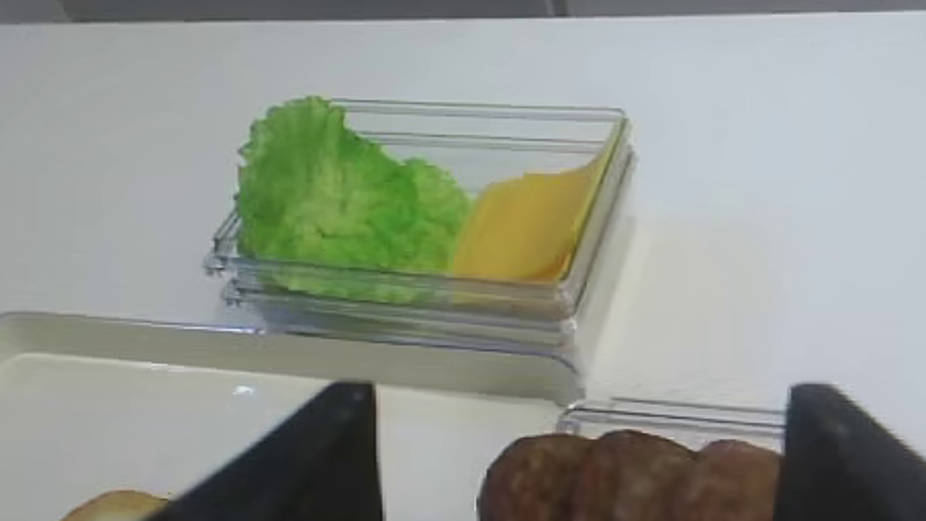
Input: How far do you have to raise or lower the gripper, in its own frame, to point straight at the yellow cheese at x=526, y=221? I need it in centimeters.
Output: 11 cm down
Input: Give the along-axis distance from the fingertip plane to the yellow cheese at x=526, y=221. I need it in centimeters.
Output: 39 cm
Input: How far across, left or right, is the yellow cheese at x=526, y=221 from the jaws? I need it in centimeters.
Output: 3 cm left
